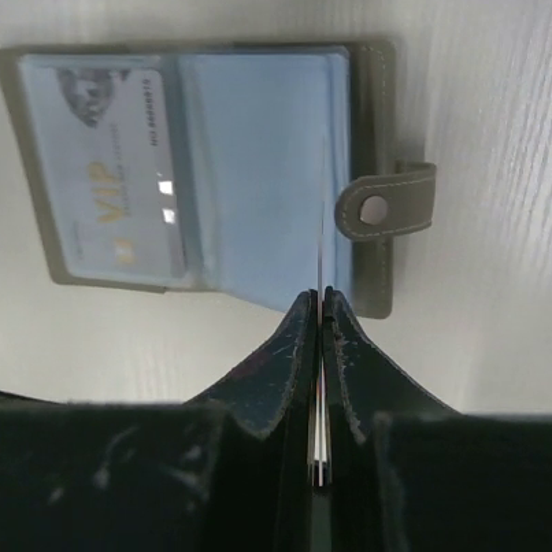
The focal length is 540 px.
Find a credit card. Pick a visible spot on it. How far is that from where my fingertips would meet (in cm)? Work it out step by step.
Where the fingertips would meet: pixel (322, 300), depth ~ 14.9 cm
Credit card: pixel (96, 107), depth ~ 20.4 cm
Forward = object depth - fingertip depth = 20.4 - 14.9 = 5.5 cm
Right of the fingertips ~ -8.7 cm
Down from the fingertips ~ -6.6 cm
Straight-line distance = sqrt(forward**2 + right**2 + down**2) = sqrt(5.5**2 + (-8.7)**2 + (-6.6)**2) = 12.2 cm
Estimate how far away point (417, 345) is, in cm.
23.1
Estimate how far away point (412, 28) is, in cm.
18.3
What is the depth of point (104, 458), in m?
0.031
